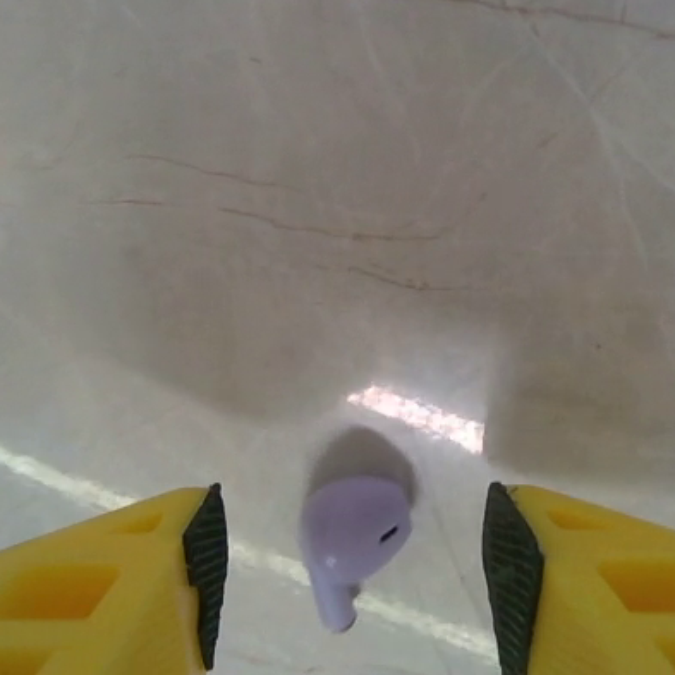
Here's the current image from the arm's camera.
Q1. i need the depth for the lavender earbud at column 356, row 521
Measure in centimeters.
A1. Maybe 10.0 centimeters.

